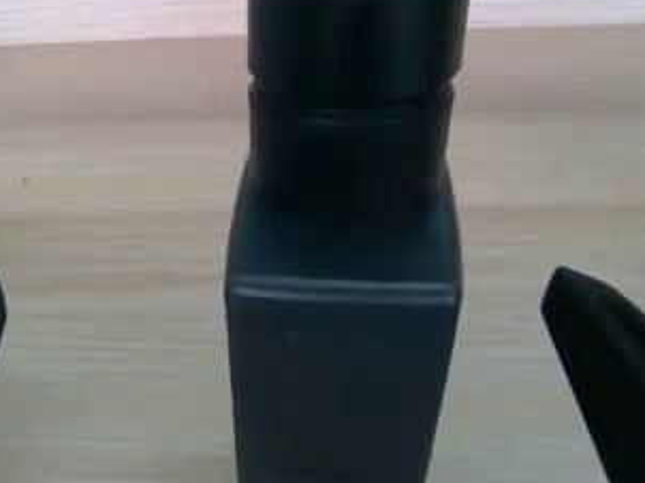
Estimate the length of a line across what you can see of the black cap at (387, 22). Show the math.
Actual span ≈ 2.7 cm
Endpoints: (248, 22), (464, 22)
Span in pixels = 464 - 248 = 216 px
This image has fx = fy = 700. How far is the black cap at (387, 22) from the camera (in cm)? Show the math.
Depth = focal length * actual span / span in pixels = 700 * 2.7 / 216 = 8.8 cm
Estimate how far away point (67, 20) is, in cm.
48.8
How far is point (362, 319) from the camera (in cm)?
9.4
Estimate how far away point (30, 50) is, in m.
0.490
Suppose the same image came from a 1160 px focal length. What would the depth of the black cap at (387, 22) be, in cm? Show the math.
Depth = focal length * actual span / span in pixels = 1160 * 2.7 / 216 = 14.5 cm
